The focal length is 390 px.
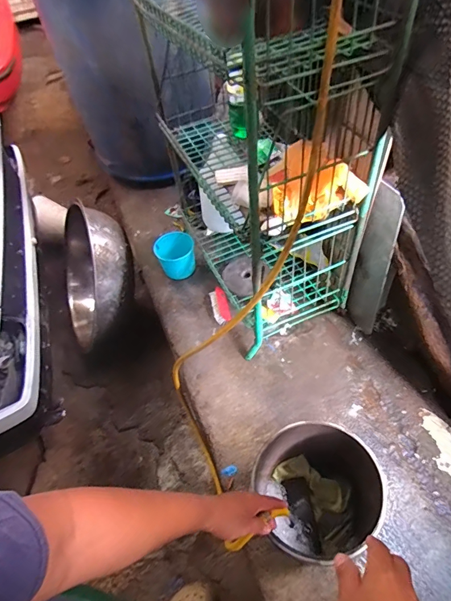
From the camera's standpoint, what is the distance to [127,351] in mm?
1726

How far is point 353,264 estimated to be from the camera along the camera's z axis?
98.5 centimetres

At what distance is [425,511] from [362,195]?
0.694 metres

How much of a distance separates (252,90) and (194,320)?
2.456 feet

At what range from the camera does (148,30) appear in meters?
0.936

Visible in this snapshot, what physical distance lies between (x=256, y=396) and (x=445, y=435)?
467 millimetres

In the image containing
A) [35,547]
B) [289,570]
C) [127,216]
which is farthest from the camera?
[127,216]

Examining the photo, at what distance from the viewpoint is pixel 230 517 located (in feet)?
1.837

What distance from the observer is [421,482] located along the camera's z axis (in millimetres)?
852

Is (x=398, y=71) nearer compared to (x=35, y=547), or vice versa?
(x=35, y=547)

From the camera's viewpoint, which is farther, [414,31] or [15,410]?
[15,410]

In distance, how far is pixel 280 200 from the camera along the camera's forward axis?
2.711 ft

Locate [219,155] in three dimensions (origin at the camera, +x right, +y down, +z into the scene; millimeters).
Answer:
(-14, -383, 1061)

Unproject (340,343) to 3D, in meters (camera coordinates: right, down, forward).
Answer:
(0.330, 0.124, 1.096)

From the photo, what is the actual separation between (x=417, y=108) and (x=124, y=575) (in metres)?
1.518

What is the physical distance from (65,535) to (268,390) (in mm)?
733

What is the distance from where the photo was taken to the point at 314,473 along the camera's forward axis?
2.638 ft

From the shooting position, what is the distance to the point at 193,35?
104.5cm

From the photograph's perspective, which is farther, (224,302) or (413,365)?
(224,302)

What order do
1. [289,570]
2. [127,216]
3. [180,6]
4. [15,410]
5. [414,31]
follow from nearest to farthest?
1. [414,31]
2. [289,570]
3. [180,6]
4. [15,410]
5. [127,216]

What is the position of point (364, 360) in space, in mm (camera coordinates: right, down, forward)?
(384, 166, 1054)

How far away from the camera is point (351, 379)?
101.9 cm

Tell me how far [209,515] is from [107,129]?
1.491 metres
